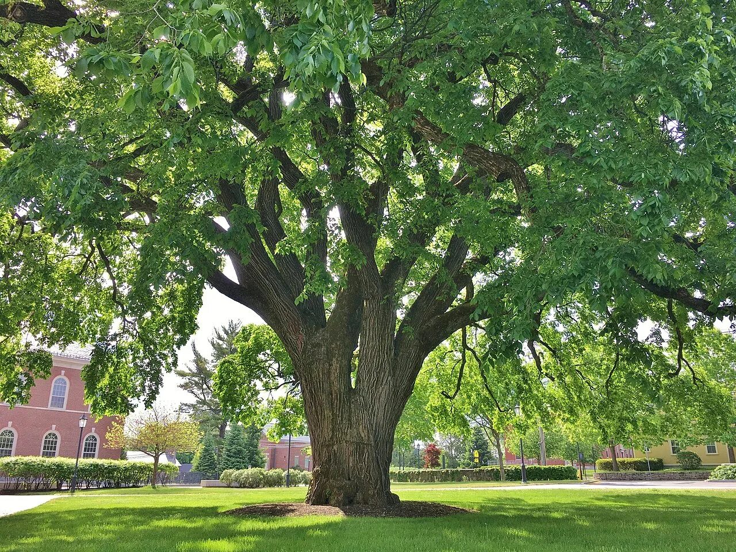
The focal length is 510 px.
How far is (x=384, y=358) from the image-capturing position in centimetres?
1052

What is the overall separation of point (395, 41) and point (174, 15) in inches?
195

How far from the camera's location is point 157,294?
41.2 ft

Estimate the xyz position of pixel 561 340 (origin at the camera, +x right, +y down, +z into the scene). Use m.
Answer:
(6.08, 2.01, 15.91)

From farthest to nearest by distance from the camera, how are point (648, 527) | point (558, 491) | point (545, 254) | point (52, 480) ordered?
point (52, 480), point (558, 491), point (648, 527), point (545, 254)

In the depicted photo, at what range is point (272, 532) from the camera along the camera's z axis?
7297 millimetres

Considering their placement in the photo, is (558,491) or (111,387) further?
(558,491)

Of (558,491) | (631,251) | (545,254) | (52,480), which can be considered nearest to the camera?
(631,251)

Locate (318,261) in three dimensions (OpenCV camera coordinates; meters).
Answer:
(-0.91, -0.27, 9.33)

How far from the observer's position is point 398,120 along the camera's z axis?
7.62 meters

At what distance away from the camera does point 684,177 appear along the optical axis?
5266mm

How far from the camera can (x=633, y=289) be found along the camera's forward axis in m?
5.61

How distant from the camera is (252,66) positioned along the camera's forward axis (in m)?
10.5

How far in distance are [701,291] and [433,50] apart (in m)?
6.18

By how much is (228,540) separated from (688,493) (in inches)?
722

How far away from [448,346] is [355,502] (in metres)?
8.86

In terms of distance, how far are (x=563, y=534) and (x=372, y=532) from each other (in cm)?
310

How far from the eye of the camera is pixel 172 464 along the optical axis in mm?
34281

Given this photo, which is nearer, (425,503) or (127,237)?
(425,503)

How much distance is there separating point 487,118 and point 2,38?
24.9ft

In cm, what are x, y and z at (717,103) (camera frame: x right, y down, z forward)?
(376, -185, 544)

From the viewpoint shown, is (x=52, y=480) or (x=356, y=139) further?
(x=52, y=480)

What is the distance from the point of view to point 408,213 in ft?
32.3
